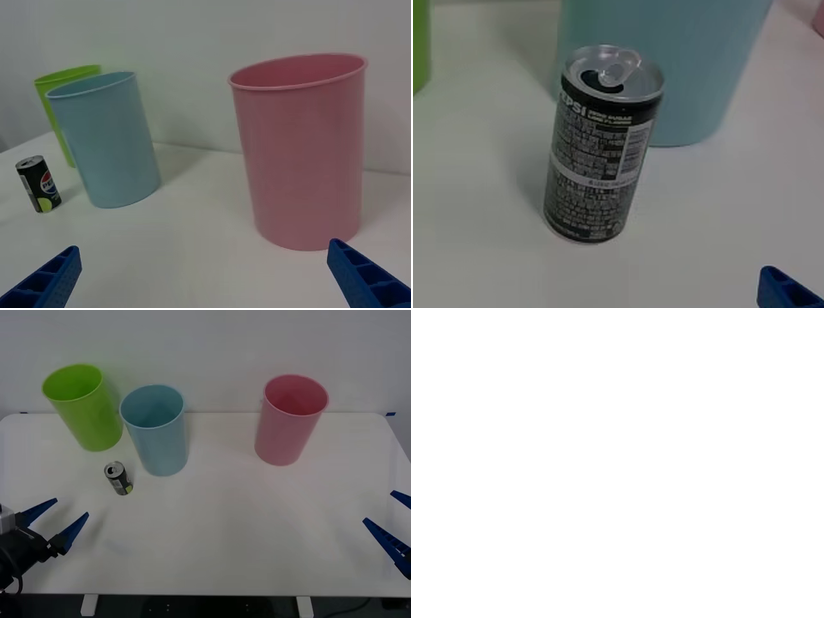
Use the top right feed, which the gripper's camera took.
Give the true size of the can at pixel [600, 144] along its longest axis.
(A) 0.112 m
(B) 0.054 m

A

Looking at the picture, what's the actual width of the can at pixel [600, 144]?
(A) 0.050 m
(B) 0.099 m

A

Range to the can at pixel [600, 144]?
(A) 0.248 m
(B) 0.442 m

A

